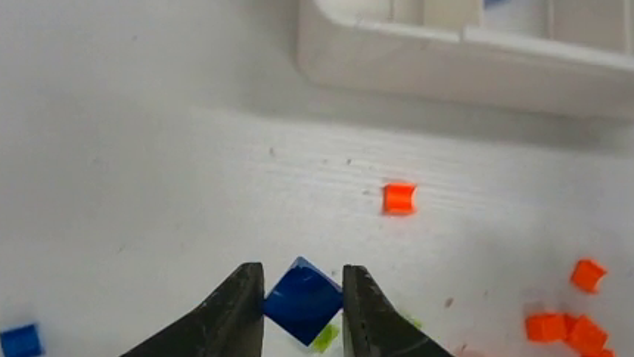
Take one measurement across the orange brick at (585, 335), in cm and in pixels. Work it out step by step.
Physical size ~ 2.5 cm
Edges: (568, 324), (603, 348)
Size in pixels = sqrt((603 - 568)**2 + (348 - 324)**2) = 42 px
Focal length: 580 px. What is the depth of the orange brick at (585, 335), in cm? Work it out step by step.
Depth = focal length * physical size / size in pixels = 580 * 2.5 / 42 = 34.5 cm
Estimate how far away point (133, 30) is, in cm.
30.2
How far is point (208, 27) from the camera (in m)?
0.313
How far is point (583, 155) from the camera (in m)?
0.368
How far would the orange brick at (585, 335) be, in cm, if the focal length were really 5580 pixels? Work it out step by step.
Depth = focal length * physical size / size in pixels = 5580 * 2.5 / 42 = 332.1 cm
